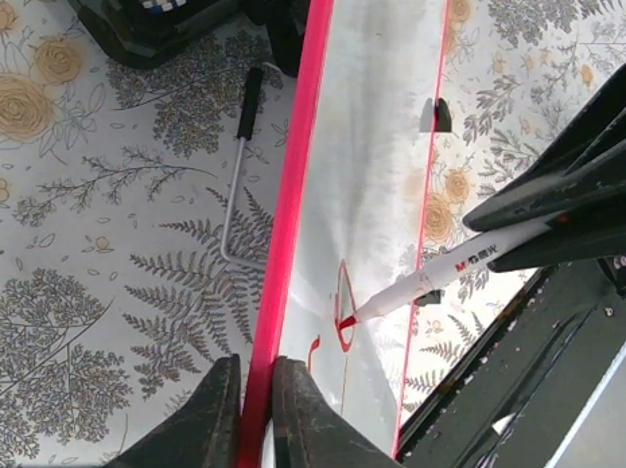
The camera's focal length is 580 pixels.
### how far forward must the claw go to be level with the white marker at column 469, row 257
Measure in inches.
2.2

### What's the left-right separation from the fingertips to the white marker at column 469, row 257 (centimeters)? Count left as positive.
-6.9

